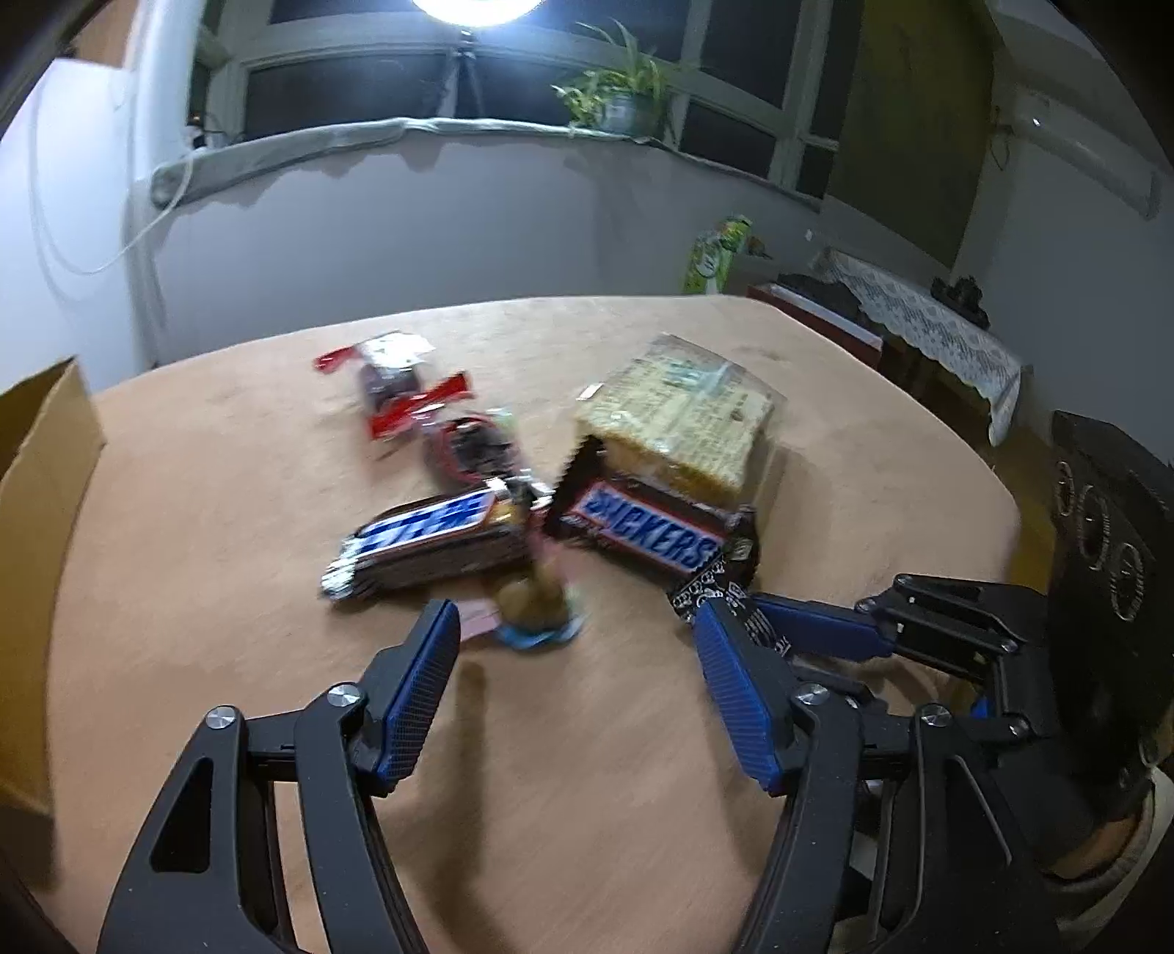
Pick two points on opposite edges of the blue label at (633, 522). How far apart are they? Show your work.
Real size ≈ 5.0 cm
Endpoints: (582, 498), (707, 558)
Size in the image = √((707 − 582)² + (558 − 498)²) = 139 px
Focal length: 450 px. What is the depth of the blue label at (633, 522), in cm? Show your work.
Distance = focal length × real size / size in the image = 450 × 5.0 / 139 = 16.2 cm
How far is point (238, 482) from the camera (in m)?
0.17
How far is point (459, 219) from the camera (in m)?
0.64
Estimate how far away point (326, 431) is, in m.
0.21
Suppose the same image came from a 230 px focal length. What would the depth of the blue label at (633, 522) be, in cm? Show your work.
Distance = focal length × real size / size in the image = 230 × 5.0 / 139 = 8.3 cm
